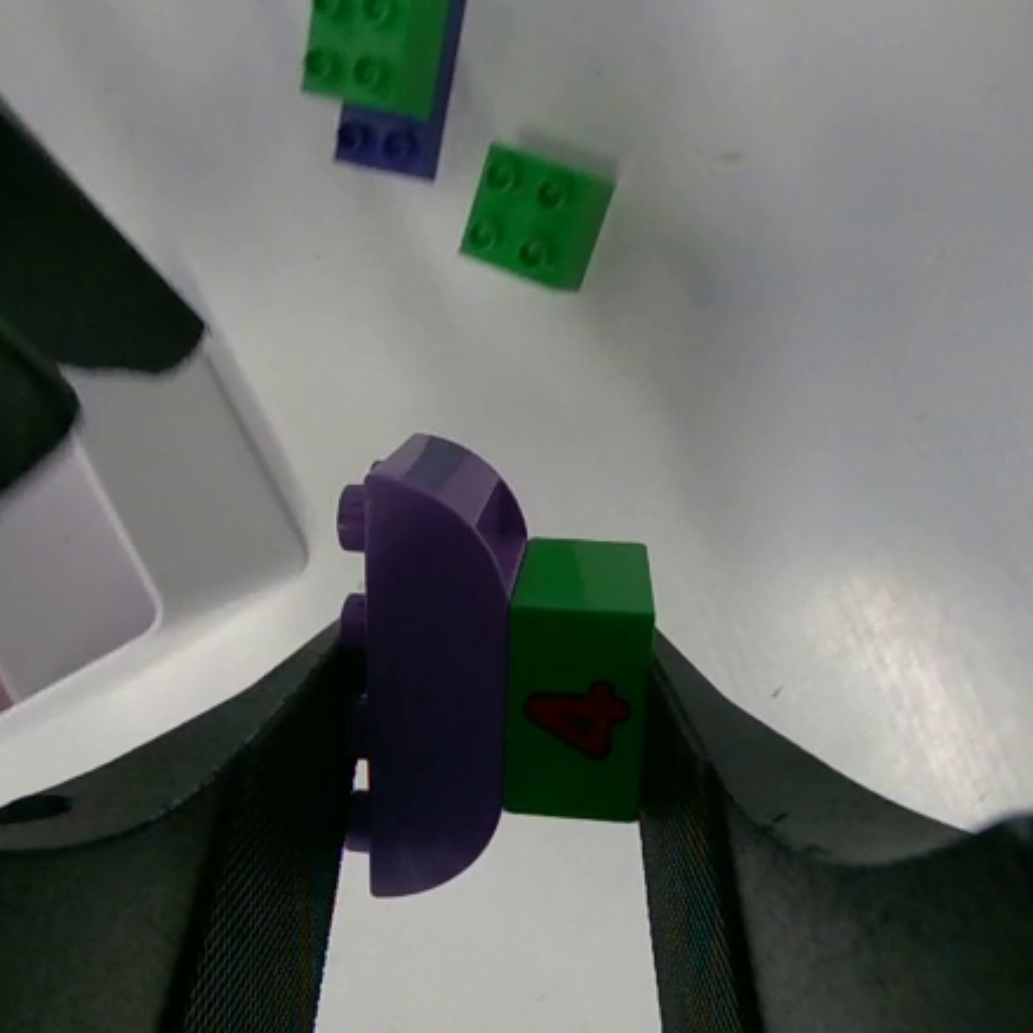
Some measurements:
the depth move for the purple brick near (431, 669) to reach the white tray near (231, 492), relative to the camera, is farther
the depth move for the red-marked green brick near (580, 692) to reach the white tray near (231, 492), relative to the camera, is farther
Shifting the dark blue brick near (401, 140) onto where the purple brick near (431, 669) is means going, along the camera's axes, 2 cm to the right, 13 cm down and 14 cm back.
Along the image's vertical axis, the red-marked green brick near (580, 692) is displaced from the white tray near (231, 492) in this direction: down.
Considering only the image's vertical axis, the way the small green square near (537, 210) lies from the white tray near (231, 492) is up.
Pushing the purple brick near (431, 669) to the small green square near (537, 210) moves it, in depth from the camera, farther
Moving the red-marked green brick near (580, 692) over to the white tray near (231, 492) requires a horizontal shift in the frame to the left.
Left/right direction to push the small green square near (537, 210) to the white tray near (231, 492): left.
